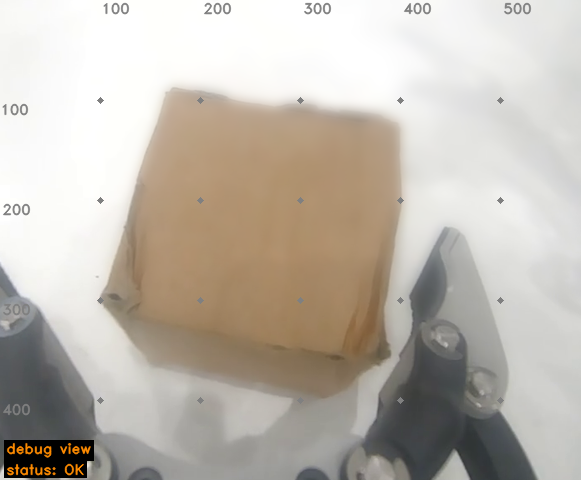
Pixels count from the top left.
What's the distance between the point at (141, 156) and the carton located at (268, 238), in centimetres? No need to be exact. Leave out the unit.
14

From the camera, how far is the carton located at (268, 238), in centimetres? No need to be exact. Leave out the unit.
11

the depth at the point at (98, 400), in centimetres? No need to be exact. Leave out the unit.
16

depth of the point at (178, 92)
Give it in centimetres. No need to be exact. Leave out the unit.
13

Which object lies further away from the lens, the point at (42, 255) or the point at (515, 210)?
point at (515, 210)

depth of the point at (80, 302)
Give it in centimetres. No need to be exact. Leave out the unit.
18

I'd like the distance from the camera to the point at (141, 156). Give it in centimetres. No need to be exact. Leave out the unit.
22

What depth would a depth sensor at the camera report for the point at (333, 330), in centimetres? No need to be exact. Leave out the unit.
10

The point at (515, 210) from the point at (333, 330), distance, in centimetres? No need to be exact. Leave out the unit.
17

